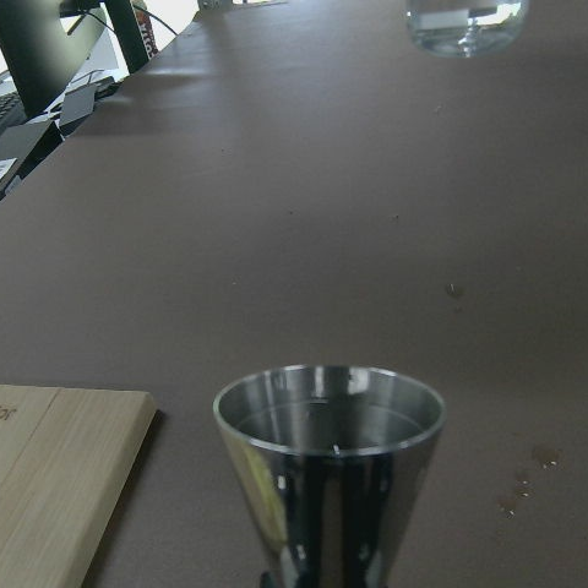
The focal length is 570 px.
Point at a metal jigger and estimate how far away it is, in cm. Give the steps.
Location: (314, 489)
Edge pixels: (239, 477), (423, 477)
Apparent size = 423 - 239 = 184 px
Real size ≈ 3.8 cm
Depth = focal length × real size / apparent size = 570 × 3.8 / 184 = 11.8 cm
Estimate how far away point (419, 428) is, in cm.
13.1
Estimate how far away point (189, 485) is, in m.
0.317
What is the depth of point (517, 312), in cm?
37.5
